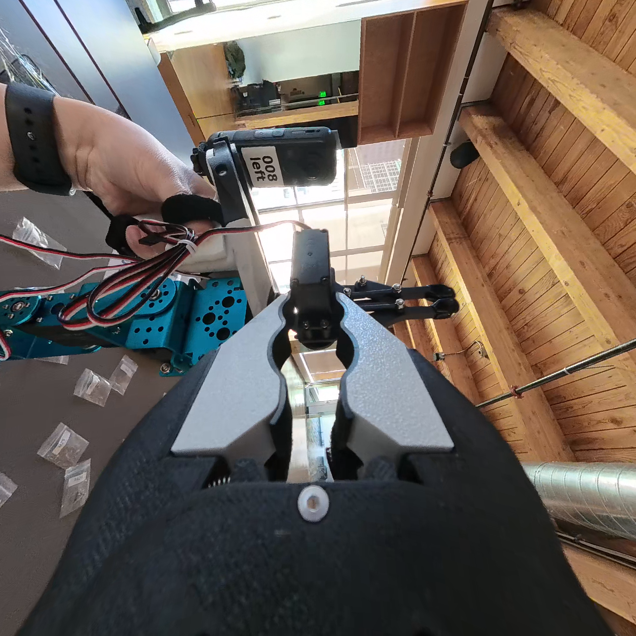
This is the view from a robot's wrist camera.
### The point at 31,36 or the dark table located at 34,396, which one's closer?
The dark table located at 34,396.

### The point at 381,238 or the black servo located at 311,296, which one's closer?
The black servo located at 311,296.

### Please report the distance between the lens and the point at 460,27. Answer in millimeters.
2153 mm.

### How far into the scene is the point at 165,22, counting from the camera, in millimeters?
1597 mm.

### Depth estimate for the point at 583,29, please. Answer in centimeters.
187.3 cm.

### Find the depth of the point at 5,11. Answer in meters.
0.360 m.

